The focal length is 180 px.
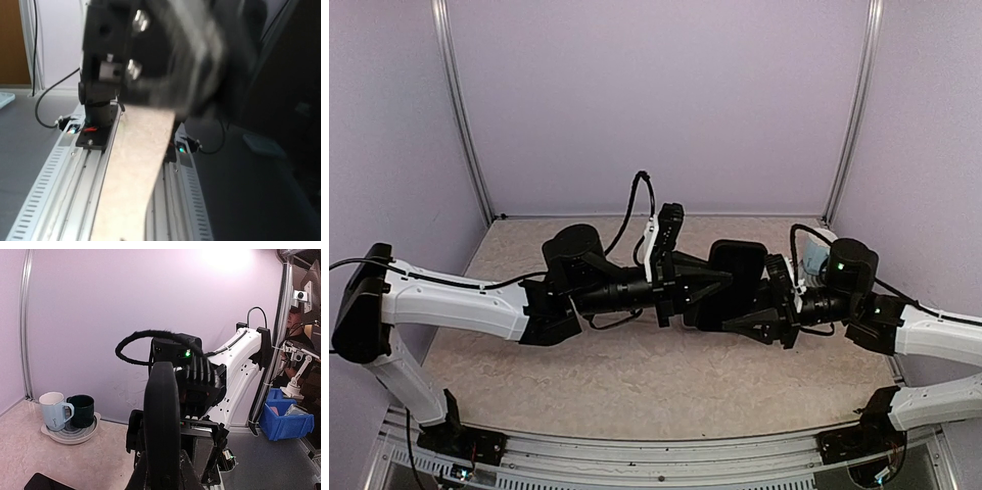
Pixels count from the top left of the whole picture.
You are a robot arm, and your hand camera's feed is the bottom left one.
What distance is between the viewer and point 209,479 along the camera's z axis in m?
0.398

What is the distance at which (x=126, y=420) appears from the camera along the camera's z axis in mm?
701

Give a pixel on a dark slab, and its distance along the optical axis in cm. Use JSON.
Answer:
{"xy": [42, 482], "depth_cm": 29.9}

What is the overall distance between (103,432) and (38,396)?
1.418ft

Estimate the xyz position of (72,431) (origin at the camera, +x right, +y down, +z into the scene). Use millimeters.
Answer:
(-288, 202, 505)

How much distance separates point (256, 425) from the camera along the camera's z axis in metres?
0.661

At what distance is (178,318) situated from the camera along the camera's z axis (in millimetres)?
574

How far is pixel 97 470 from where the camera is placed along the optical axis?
0.397 metres

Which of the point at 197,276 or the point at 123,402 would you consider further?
the point at 123,402

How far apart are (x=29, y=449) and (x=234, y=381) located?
62.6 centimetres

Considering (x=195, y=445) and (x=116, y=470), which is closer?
(x=195, y=445)

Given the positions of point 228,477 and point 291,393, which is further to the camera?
point 291,393

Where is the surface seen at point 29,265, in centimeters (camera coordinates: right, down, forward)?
(-55.2, -43.8, 50.6)

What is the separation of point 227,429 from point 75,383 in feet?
1.920

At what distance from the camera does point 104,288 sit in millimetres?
553

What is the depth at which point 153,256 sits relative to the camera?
0.513 meters

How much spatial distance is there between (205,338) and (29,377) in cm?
78.2

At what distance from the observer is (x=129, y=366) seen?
63.4 centimetres
